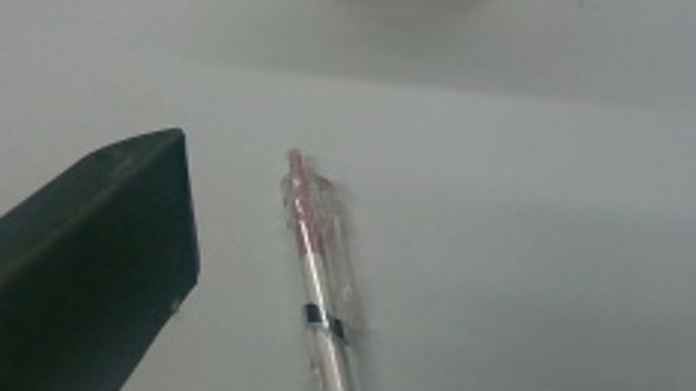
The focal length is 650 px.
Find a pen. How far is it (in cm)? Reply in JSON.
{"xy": [315, 219], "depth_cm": 20.0}
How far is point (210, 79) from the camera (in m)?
0.245
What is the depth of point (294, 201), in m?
0.206
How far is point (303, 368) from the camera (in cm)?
17.5
